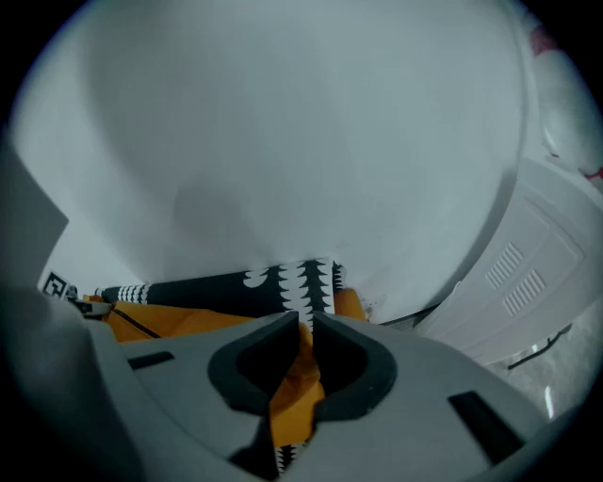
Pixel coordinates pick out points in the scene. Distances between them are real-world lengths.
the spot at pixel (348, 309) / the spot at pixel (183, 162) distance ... 0.384 m
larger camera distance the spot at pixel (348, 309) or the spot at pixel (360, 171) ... the spot at pixel (348, 309)
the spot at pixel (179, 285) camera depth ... 0.268 m
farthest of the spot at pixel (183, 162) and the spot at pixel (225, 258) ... the spot at pixel (225, 258)
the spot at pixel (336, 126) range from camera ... 0.130 m
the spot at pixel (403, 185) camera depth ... 0.173 m
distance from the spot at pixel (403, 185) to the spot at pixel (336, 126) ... 0.125 m
